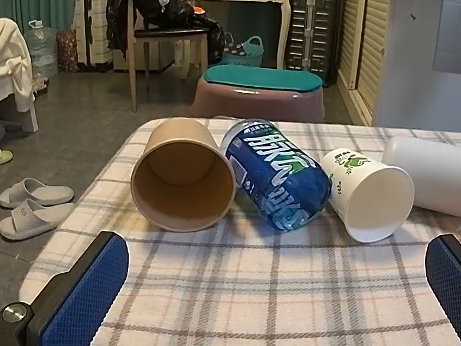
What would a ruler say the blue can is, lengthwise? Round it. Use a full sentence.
The span of the blue can along its longest direction is 12 centimetres.
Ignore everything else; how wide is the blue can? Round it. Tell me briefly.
The blue can is approximately 6 centimetres in width.
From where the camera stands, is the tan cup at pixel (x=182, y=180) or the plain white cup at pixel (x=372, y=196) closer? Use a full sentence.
In the comparison between the tan cup at pixel (x=182, y=180) and the plain white cup at pixel (x=372, y=196), the closer to the camera is the plain white cup.
